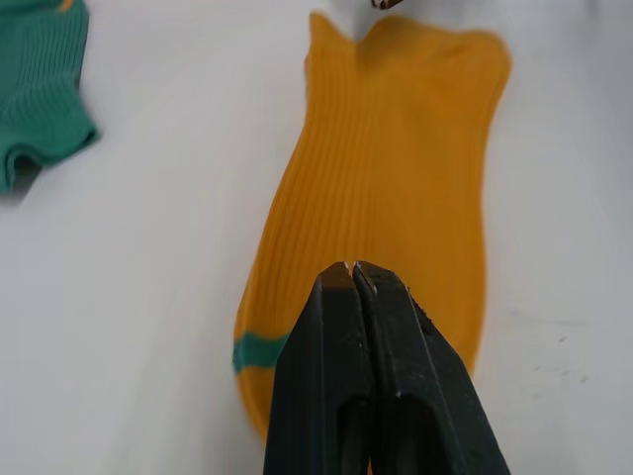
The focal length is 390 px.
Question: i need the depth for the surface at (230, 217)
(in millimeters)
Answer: 160 mm.

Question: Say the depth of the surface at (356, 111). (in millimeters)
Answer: 176 mm.

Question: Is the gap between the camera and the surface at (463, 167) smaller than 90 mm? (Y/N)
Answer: N.

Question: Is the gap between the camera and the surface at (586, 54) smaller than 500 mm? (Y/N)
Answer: Y.

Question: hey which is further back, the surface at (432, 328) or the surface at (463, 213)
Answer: The surface at (463, 213).

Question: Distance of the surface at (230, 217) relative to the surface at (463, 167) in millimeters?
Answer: 96 mm.

